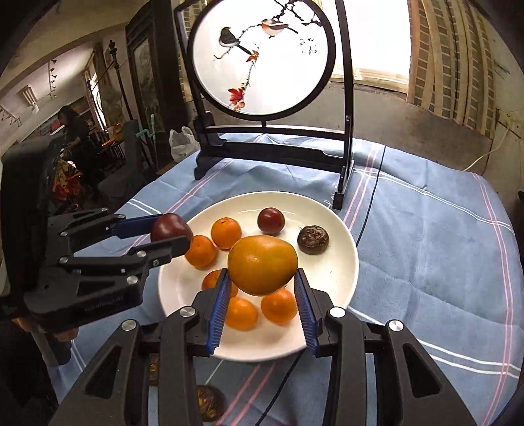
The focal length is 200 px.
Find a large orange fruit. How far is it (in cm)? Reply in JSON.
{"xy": [262, 263], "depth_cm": 10.1}
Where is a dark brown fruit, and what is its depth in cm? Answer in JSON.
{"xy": [313, 238], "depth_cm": 25.0}
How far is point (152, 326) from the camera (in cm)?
6.8
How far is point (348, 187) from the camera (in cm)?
36.2
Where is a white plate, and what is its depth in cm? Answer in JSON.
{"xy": [331, 271], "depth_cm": 23.2}
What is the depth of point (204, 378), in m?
0.165
